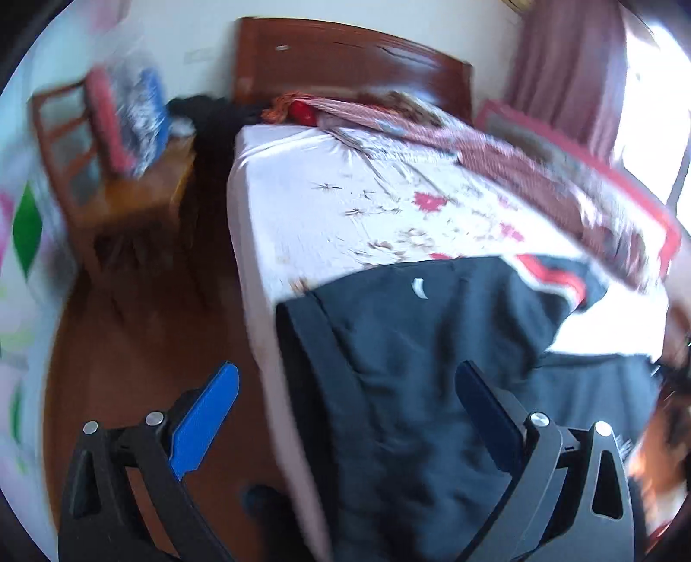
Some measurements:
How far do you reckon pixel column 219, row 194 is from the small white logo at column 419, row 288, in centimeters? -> 114.8
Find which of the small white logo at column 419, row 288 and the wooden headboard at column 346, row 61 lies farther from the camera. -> wooden headboard
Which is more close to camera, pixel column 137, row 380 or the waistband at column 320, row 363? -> waistband at column 320, row 363
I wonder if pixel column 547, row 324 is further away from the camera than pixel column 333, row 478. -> Yes
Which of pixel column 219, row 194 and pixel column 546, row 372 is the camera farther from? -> pixel column 219, row 194
